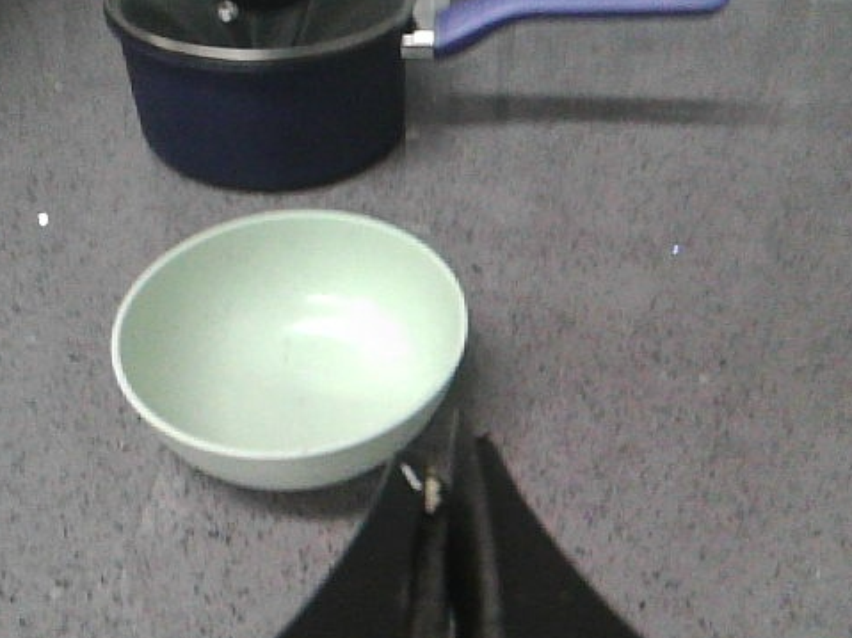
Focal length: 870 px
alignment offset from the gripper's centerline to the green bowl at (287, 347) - 7.0 cm left, 9.9 cm down
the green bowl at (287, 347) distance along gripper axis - 26.2 cm
